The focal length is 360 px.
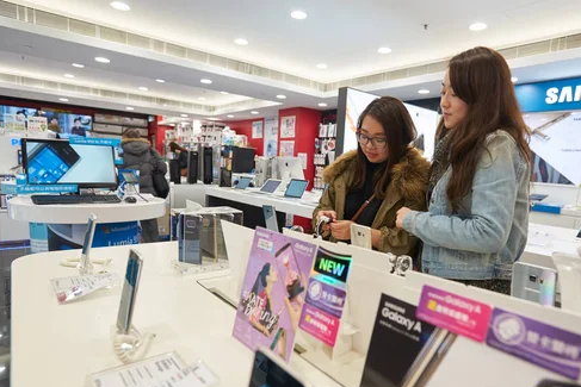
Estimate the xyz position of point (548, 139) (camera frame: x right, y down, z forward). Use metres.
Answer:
(4.13, -0.86, 5.52)

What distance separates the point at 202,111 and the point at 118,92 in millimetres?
2560

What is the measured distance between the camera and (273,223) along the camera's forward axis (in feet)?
4.92

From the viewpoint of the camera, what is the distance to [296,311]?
2.53 feet

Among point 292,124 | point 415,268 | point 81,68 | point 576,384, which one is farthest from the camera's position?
point 292,124

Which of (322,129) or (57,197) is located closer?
(57,197)

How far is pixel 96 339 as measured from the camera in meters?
0.95

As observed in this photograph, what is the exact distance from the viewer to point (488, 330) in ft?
1.44

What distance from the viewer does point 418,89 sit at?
6.38 metres

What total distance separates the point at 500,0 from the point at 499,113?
3638 mm

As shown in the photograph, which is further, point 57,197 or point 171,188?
point 171,188

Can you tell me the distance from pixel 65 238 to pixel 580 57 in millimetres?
5781

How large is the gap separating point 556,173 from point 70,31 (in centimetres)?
739

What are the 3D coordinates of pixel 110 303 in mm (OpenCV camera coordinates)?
(-581, 357, 1188)

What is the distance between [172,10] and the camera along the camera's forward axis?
4.69 m

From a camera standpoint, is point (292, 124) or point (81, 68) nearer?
point (81, 68)

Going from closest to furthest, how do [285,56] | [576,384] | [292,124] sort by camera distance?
[576,384], [285,56], [292,124]

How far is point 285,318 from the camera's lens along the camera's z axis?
0.80 metres

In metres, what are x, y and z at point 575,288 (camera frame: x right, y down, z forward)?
(0.58, 0.20, 0.70)

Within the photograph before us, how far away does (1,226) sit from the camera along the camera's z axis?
17.0ft

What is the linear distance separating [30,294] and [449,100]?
1530 mm

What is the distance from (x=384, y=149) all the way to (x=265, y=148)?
10889 mm

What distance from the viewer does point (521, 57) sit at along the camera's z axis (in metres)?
4.75
